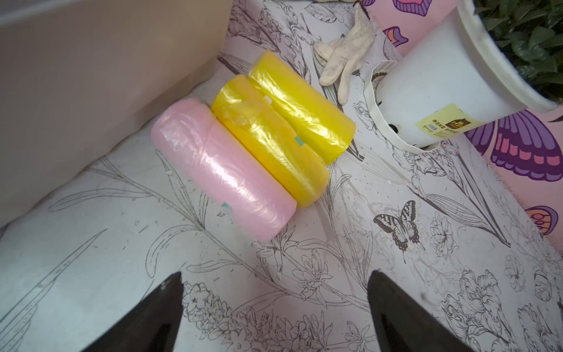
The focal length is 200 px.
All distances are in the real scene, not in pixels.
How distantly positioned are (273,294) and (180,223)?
107mm

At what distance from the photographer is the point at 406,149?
0.32m

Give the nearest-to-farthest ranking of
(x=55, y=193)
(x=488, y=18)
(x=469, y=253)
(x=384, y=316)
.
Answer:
1. (x=384, y=316)
2. (x=55, y=193)
3. (x=488, y=18)
4. (x=469, y=253)

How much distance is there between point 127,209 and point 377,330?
0.628 ft

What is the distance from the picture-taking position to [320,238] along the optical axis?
0.732 feet

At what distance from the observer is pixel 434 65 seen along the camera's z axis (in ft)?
0.79

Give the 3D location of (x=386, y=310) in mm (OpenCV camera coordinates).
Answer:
(47, 54, 84)

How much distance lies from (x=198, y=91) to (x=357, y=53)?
0.24 meters

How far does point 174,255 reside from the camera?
0.17 m

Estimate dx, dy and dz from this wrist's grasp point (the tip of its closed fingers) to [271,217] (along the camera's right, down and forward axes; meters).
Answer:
(-0.005, -0.017, 0.067)

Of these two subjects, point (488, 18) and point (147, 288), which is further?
point (488, 18)

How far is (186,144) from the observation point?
0.15 metres

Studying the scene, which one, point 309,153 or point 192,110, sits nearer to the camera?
point 192,110

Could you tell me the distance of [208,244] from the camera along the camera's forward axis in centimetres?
18.0

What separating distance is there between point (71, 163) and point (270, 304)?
190mm

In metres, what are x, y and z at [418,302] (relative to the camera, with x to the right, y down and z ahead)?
(0.179, 0.152, 0.248)

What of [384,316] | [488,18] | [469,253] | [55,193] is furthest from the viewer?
[469,253]

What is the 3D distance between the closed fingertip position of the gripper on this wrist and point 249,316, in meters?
0.11

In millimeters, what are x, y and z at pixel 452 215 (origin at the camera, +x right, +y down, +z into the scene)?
(287, 64, 323)

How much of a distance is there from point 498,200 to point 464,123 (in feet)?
0.84

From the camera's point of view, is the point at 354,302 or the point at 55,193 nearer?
the point at 55,193

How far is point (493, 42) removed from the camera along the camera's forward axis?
192 mm

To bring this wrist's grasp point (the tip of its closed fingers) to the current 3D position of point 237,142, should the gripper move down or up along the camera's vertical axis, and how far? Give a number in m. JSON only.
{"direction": "up", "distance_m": 0.077}

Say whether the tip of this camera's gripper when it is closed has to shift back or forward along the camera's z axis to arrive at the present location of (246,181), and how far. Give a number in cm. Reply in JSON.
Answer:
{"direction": "forward", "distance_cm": 7.0}

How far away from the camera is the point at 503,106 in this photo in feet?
0.73

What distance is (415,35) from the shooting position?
40.2 cm

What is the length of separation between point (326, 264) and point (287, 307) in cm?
5.8
